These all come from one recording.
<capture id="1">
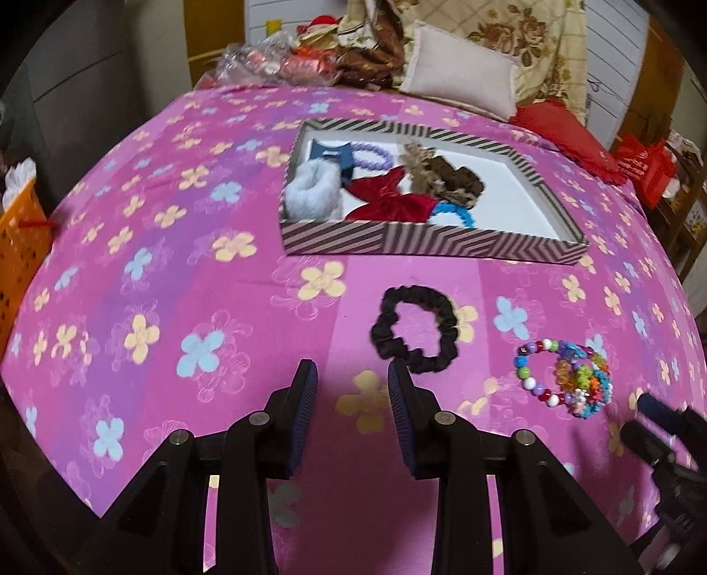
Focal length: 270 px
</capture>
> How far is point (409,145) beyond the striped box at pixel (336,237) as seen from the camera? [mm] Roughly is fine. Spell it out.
One hundred one millimetres
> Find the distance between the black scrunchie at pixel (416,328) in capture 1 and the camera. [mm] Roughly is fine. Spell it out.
One hundred ninety-two millimetres
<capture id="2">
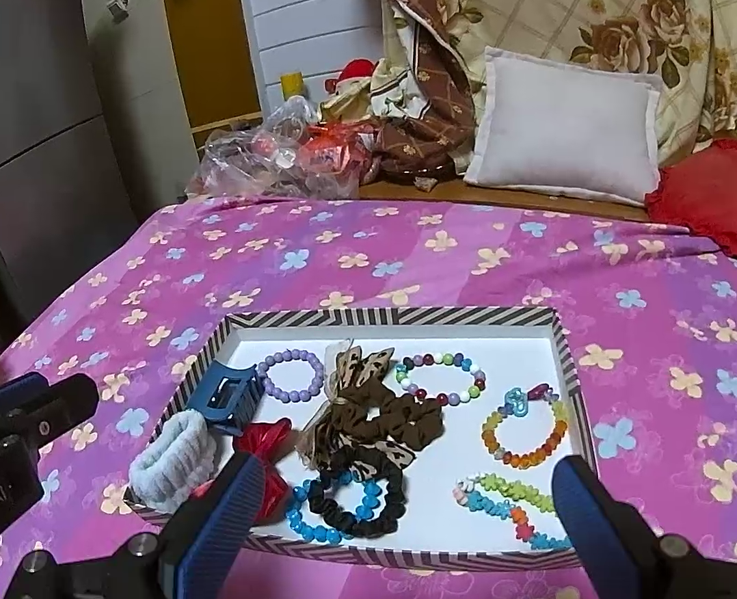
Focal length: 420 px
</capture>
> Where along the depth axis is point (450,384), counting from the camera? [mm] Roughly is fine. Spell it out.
Three hundred forty-five millimetres
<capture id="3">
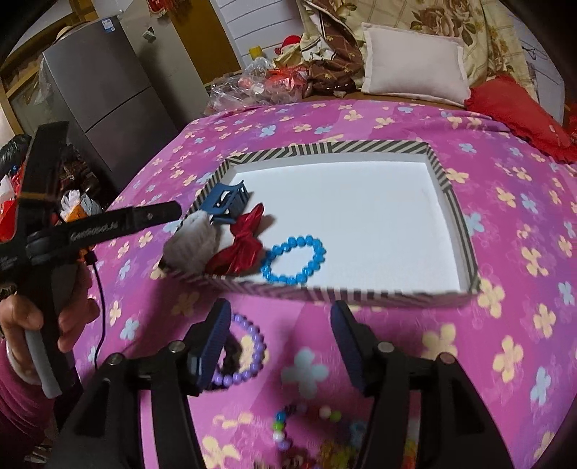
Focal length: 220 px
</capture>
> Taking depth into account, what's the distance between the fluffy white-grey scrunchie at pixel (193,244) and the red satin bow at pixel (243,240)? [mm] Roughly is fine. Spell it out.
Sixty-one millimetres
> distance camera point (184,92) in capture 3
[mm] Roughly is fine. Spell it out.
One thousand two hundred fifty millimetres
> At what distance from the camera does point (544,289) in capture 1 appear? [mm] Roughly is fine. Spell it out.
Two hundred twenty-three millimetres
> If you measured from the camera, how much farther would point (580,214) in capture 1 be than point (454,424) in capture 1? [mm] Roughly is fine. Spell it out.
Two hundred fifty-three millimetres
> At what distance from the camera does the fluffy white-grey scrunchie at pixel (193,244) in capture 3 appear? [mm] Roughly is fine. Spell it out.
Two hundred forty millimetres
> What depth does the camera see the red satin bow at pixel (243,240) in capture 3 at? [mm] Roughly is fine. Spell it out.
Two hundred thirty-five millimetres
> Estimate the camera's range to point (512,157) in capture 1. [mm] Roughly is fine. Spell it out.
Three hundred forty-one millimetres
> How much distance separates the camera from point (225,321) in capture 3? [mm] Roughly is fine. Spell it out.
One hundred seven millimetres
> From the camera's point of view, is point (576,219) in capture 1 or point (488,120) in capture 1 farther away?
Point (488,120) in capture 1
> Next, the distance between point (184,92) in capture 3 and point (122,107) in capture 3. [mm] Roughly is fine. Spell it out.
Five hundred sixty-eight millimetres
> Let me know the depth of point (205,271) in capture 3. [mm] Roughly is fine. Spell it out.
Two hundred forty-four millimetres
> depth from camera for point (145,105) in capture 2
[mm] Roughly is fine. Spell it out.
One thousand four hundred twenty-four millimetres
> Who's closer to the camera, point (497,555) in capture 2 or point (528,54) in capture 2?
Point (497,555) in capture 2
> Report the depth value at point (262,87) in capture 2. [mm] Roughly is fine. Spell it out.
One thousand one hundred ninety-three millimetres
